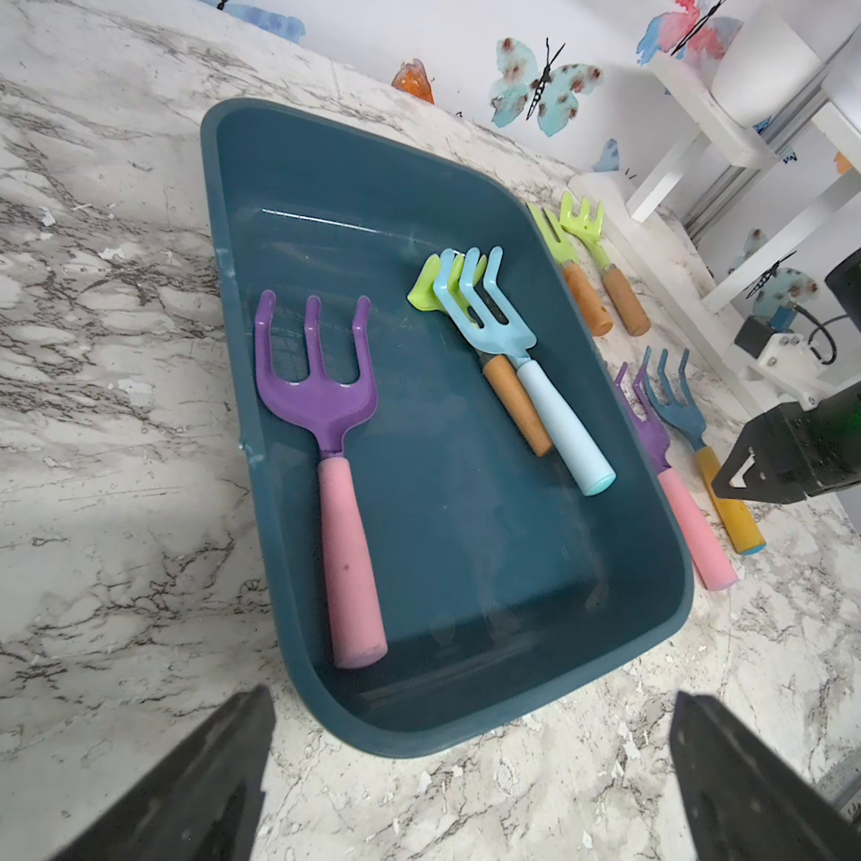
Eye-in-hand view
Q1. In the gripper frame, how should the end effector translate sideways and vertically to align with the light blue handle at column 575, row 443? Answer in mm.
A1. To center the light blue handle at column 575, row 443 on the tool axis, the gripper moves 74 millimetres right and 66 millimetres down.

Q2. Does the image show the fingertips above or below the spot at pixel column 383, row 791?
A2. In the image, the fingertips are above the spot at pixel column 383, row 791.

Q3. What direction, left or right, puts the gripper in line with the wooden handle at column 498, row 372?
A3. The answer is right.

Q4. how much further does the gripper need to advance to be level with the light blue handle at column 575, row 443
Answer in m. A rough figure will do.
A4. I'd say 0.24 metres.

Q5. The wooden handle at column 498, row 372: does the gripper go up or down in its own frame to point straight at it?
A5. To aim directly at the wooden handle at column 498, row 372, the end effector must shift, in its own frame, down.

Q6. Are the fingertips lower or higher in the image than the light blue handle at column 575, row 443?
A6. In the image, the fingertips appear lower than the light blue handle at column 575, row 443.

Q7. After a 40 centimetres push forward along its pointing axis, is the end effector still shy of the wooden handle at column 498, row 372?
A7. no

